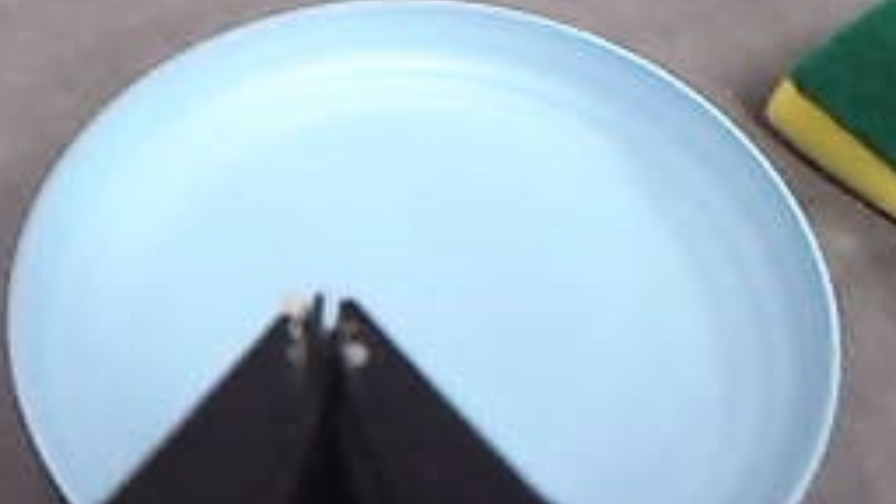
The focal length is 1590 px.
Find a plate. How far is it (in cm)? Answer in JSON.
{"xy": [558, 225], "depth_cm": 43.4}
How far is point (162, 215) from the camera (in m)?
0.43
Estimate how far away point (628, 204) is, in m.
0.44
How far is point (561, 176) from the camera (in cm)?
44.6
